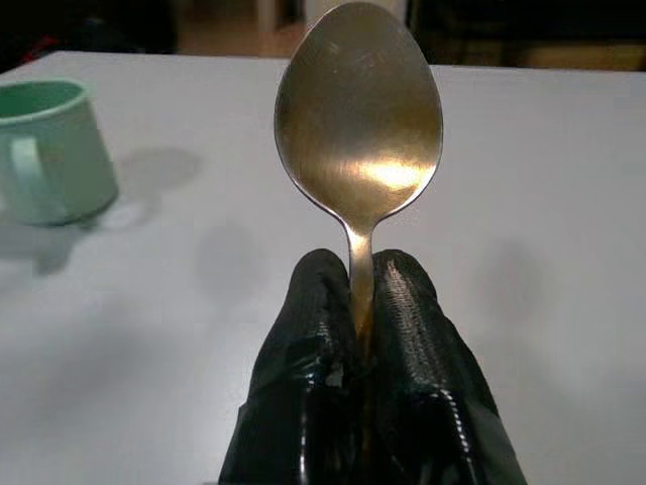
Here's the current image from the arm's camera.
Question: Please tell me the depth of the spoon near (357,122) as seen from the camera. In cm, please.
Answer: From where the picture was taken, the spoon near (357,122) is about 11.3 centimeters away.

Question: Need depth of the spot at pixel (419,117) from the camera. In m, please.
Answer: Measured from the camera, the spot at pixel (419,117) is 0.115 meters away.

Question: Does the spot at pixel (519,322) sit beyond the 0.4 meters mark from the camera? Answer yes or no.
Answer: no

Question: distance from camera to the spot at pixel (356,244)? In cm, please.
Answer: Seen from the camera, the spot at pixel (356,244) lies at a depth of 10.8 centimeters.

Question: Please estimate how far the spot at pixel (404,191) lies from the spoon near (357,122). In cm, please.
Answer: Between the spot at pixel (404,191) and the spoon near (357,122), the distance is 2.3 centimeters.

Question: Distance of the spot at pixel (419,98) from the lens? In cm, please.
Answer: The spot at pixel (419,98) lies at roughly 11.5 centimeters from the camera.

